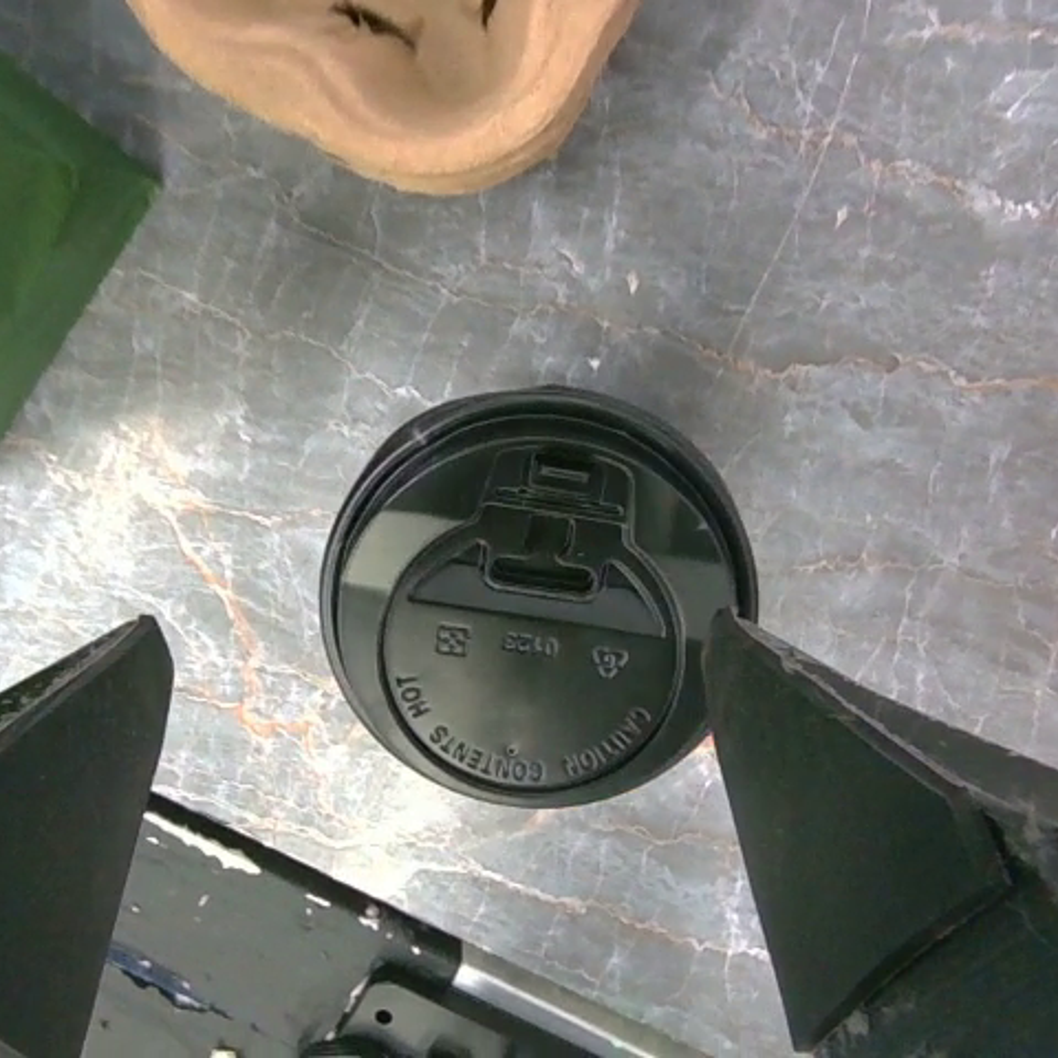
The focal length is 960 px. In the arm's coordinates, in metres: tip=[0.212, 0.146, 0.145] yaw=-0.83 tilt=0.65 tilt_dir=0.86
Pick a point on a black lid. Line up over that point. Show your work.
Black lid: pixel (536, 549)
Spot straight below the gripper: (453, 574)
Error right in the picture ≈ 0.017 m
Error up in the picture ≈ 0.005 m
Picture right, in the arm's axes = (cos(yaw), sin(yaw)) = (cos(-0.83), sin(-0.83)) = (0.675, -0.738)
Picture up, in the arm's axes = (-sin(yaw), cos(yaw)) = (0.738, 0.675)
Move = error right · picture right + error up · picture up = 0.017 · (0.675, -0.738) + 0.005 · (0.738, 0.675) = (0.015, -0.009) m
Target = tip + move = (0.212, 0.146) + (0.015, -0.009) = (0.227, 0.137) m
Length of the move = √(0.015² + (-0.009)²) = 0.017 m
Already lined up (within 0.02 m)? 0.017 < 0.02, so yes
